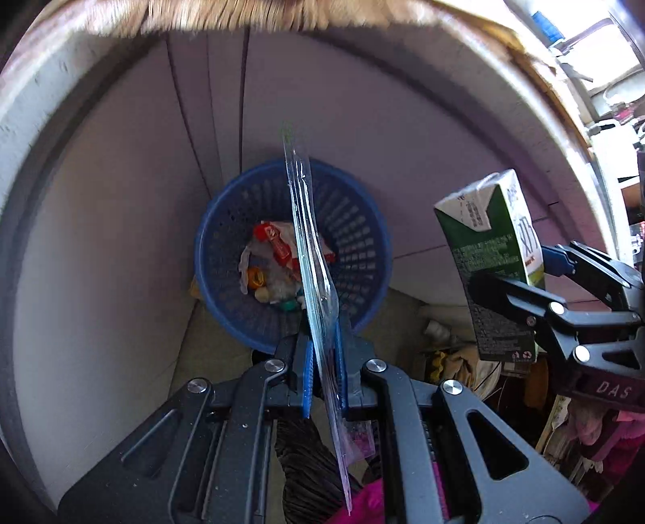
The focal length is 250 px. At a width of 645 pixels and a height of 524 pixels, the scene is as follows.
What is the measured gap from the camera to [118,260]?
188 millimetres

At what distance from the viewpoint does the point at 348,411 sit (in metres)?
0.066

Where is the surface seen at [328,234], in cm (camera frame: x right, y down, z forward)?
(1.0, -4.1, 49.1)

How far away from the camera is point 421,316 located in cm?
94.2

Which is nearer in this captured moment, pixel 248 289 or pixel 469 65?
pixel 469 65

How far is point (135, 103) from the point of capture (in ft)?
0.391

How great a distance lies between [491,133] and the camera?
15.4cm

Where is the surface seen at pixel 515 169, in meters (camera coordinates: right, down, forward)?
(0.186, -0.083, 0.177)

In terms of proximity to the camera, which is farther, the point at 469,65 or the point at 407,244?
the point at 407,244

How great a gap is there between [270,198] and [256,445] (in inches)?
14.14

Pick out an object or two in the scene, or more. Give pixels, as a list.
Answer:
- blue basket [291,258]

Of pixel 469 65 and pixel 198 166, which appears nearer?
pixel 469 65

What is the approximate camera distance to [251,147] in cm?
32.3

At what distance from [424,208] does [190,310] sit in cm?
63.6

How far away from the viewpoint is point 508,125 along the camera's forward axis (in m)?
0.125

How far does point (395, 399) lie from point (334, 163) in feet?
0.953

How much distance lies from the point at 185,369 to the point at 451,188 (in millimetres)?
878

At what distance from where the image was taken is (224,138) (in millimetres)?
319
